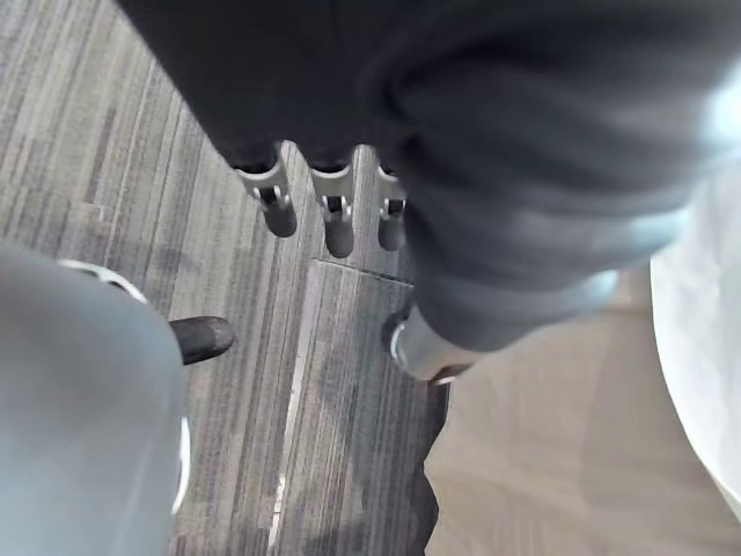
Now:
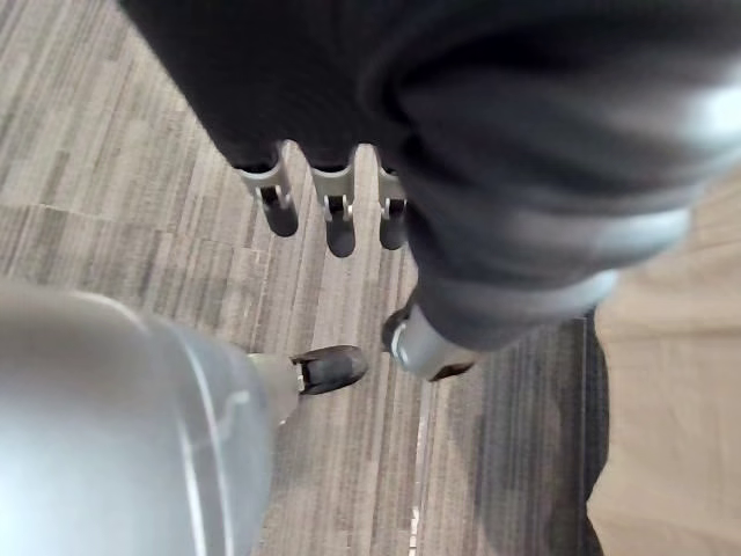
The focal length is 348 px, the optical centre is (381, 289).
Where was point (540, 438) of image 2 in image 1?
[409, 404]
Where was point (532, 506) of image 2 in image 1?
[396, 465]
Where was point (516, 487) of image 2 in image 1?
[383, 449]
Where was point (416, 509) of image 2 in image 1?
[282, 476]
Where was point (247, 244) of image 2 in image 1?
[88, 199]
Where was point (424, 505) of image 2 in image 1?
[291, 472]
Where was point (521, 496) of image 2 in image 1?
[387, 457]
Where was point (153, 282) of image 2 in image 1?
out of view
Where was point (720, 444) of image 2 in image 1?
[522, 408]
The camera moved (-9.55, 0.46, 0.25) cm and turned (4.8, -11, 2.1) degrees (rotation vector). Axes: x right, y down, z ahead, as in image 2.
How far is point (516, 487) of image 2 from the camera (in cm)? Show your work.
Match in image 1: (383, 449)
Lens distortion: small
With the camera's turn undone = (383, 449) rotated by (-4.8, 11, -2.1) degrees = (459, 488)
Disparity in x = 459 - 516 = -57 px
Pixels from centre = 459 - 381 = 78 px
Depth = (focal length * move right - pixels from centre * move ahead) / disparity = (348 * (-9.55) - 78 * 0.25) / (-57) = (-3323.4 - 19.5) / (-57) = -3342.9 / (-57) = 58.6 cm
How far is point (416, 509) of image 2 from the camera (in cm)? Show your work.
Match in image 1: (282, 476)
Lens distortion: small
With the camera's turn undone = (282, 476) rotated by (-4.8, 11, -2.1) degrees = (356, 511)
Disparity in x = 356 - 416 = -60 px
Pixels from centre = 356 - 381 = -25 px
Depth = (focal length * move right - pixels from centre * move ahead) / disparity = (348 * (-9.55) - (-25) * 0.25) / (-60) = (-3323.4 - (-6.25)) / (-60) = -3317.15 / (-60) = 55.3 cm
